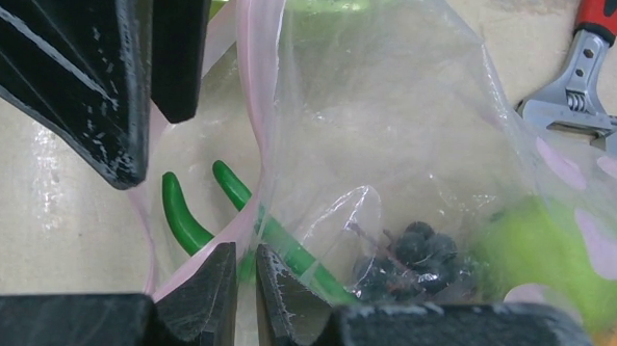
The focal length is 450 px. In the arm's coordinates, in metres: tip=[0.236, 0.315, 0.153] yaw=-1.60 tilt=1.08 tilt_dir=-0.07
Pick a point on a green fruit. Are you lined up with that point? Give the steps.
Green fruit: at (531, 249)
Spot straight below the gripper: (227, 275)
Error right in the image: about 0.166 m
Error up in the image: about 0.010 m
Image right, in the arm's axes = (cos(yaw), sin(yaw)) = (cos(-1.60), sin(-1.60)) = (-0.029, -1.000)
Image up, in the arm's axes = (-sin(yaw), cos(yaw)) = (1.000, -0.029)
Move = error right * image right + error up * image up = 0.166 * (-0.029, -1.000) + 0.010 * (1.000, -0.029) = (0.005, -0.166) m
Goal = tip + move = (0.236, 0.315) + (0.005, -0.166) = (0.241, 0.149) m
Length of the move = sqrt(0.005^2 + (-0.166)^2) = 0.166 m
Lined up (within 0.02 m)? 0.166 >= 0.02, so no
